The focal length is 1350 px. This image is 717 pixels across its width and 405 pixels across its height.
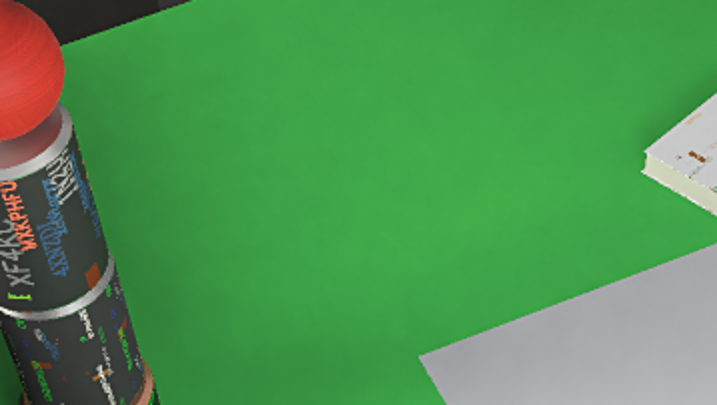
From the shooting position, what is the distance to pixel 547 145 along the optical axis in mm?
1090

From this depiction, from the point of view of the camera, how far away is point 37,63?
701 millimetres

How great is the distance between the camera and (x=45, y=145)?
2.404 ft

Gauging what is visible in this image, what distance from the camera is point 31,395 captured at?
0.864 m

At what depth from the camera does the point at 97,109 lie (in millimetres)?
1153

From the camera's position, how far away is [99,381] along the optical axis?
0.847 meters

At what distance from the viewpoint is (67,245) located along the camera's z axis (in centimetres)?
76.8

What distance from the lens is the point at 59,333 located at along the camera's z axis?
808 mm
